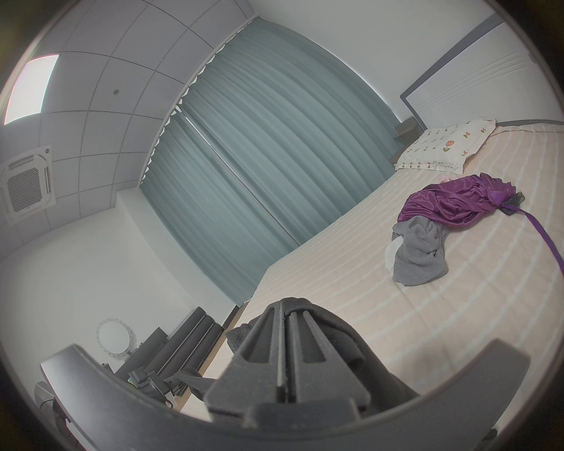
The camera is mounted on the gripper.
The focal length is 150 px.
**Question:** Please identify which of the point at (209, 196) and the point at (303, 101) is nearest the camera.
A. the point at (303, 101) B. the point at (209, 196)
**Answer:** A

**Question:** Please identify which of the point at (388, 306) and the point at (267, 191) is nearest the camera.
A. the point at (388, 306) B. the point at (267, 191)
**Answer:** A

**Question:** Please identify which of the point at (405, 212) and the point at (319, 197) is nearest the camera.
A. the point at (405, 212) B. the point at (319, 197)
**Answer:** A

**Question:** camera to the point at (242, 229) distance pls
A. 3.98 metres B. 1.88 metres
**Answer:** B

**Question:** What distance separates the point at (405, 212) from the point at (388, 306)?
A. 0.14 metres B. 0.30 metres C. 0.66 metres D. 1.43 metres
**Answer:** B

